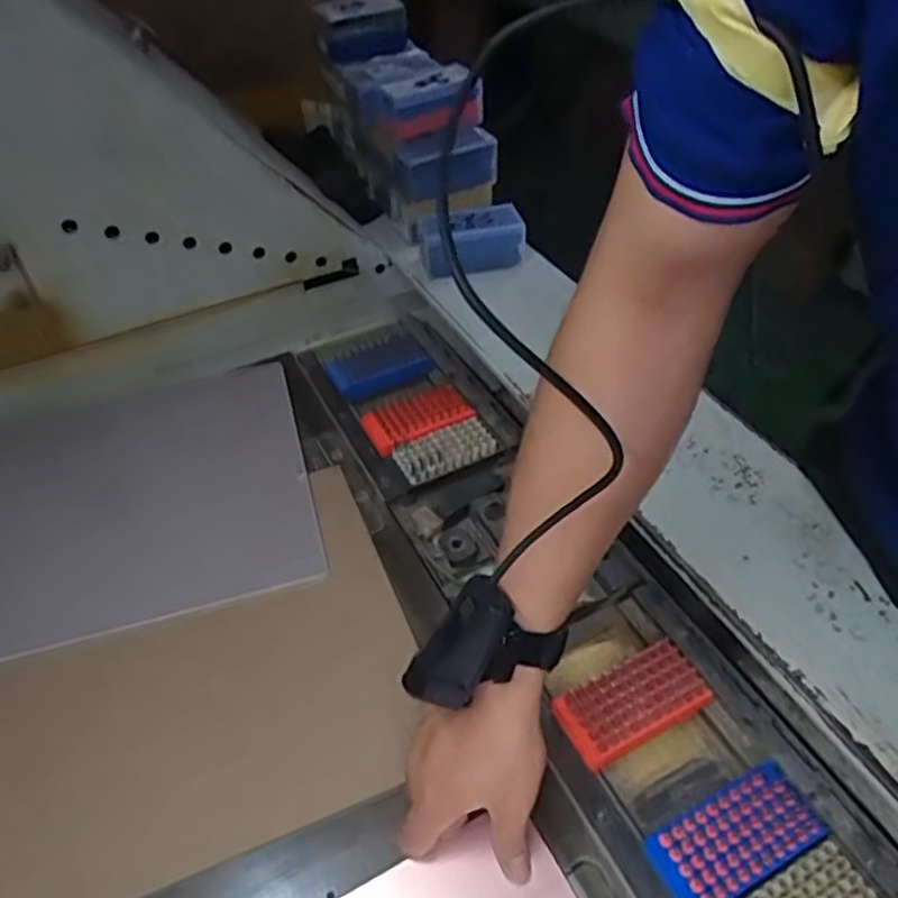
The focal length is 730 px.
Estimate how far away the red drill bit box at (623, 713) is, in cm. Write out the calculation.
Opposite edges: (569, 739), (694, 665)
Physical size ≈ 11.0 cm
Size in pixels = √((694 - 569)² + (739 - 665)²) = 145 px
Distance = focal length × physical size / size in pixels = 730 × 11.0 / 145 = 55.4 cm
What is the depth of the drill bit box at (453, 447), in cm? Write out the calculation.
Opposite edges: (400, 471), (491, 433)
Physical size ≈ 10.2 cm
Size in pixels = √((491 - 400)² + (471 - 433)²) = 99 px
Distance = focal length × physical size / size in pixels = 730 × 10.2 / 99 = 75.2 cm
